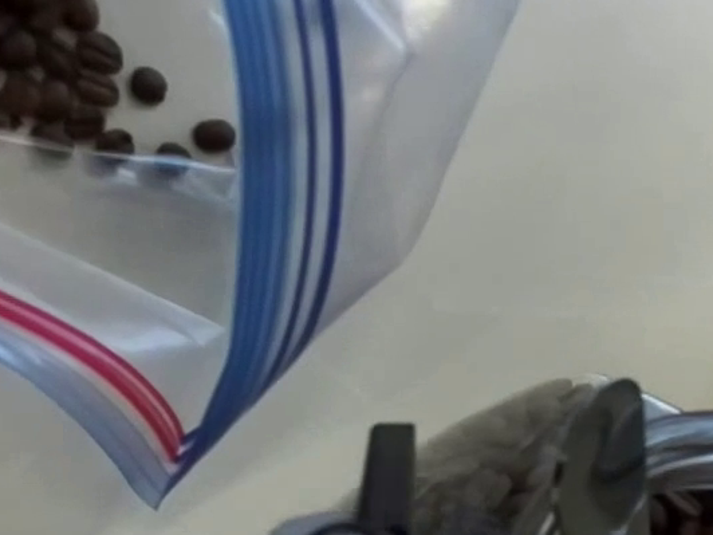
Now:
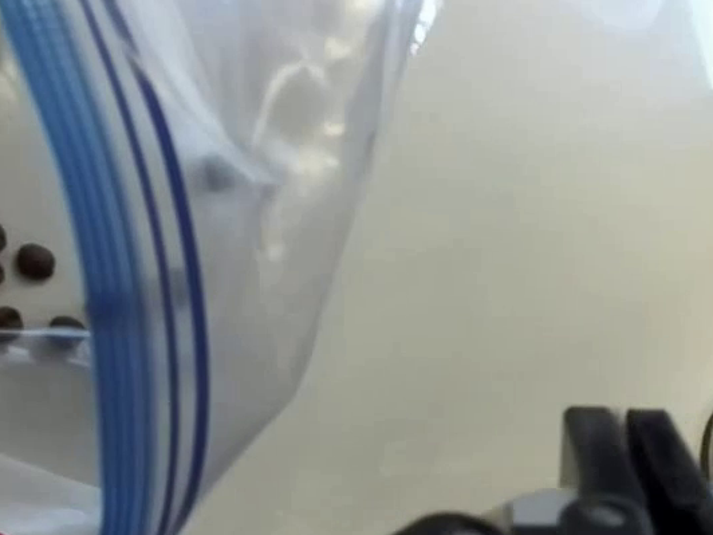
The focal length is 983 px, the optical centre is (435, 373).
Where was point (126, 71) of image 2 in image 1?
out of view
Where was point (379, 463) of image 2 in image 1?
[450, 312]
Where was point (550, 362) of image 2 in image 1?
[623, 227]
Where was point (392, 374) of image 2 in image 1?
[471, 226]
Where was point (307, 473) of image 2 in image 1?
[382, 316]
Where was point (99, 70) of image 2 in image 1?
out of view
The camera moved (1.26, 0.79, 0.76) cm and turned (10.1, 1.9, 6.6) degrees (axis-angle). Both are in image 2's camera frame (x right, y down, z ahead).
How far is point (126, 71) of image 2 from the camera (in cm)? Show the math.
In image 1: out of view, so can't triangulate
Estimated depth ≈ 13.1 cm
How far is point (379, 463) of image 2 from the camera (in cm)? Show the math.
In image 1: (450, 312)
Lens distortion: small
With the camera's turn undone = (450, 312) rotated by (-10.1, -1.9, -6.6) degrees = (420, 486)
Shift in x = 420 - 379 = 41 px
Pixels from centre = 420 - 435 = -15 px
Depth = (focal length * move right - pixels from centre * move ahead) / shift = (983 * 1.26 - (-15) * 0.76) / 41 = (1238.58 - (-11.4)) / 41 = 1249.98 / 41 = 30.5 cm
